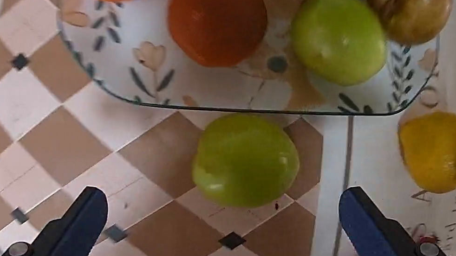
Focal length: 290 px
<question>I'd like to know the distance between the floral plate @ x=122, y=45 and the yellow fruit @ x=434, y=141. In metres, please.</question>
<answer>0.223 meters</answer>
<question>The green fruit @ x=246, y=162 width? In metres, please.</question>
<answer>0.056 meters</answer>
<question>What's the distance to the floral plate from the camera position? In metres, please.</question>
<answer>0.173 meters</answer>
